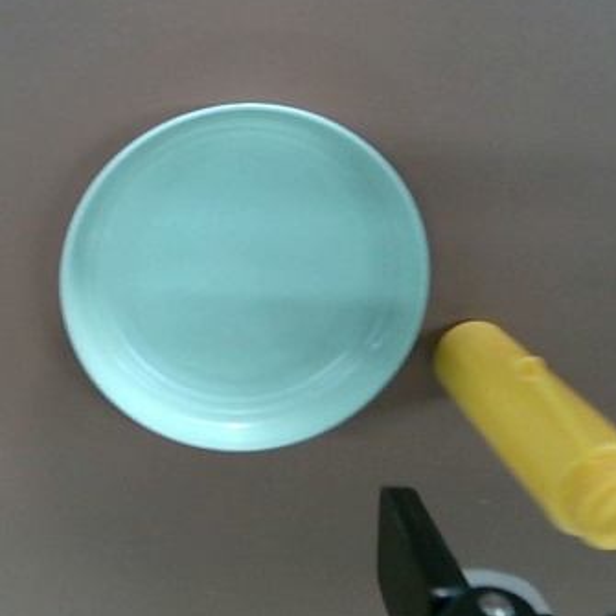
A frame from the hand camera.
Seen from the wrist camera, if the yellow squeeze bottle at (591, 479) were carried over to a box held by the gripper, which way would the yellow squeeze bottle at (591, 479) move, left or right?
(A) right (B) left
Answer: (B) left
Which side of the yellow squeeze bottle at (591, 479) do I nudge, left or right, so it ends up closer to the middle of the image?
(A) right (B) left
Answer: (A) right
